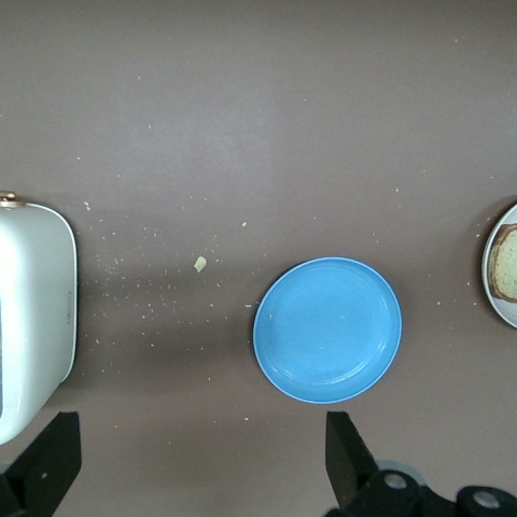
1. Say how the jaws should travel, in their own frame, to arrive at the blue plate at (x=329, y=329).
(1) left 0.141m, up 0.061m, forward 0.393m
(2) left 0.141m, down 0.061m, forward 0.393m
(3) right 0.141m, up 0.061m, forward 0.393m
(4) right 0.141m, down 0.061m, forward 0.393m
4
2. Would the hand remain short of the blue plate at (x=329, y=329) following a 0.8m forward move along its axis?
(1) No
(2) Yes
1
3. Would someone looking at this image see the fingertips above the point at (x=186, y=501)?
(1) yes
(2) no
1
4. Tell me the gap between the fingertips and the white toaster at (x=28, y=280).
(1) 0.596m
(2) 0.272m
2
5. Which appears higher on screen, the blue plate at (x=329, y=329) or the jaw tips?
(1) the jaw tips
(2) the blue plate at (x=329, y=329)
2
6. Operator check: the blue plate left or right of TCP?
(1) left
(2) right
2
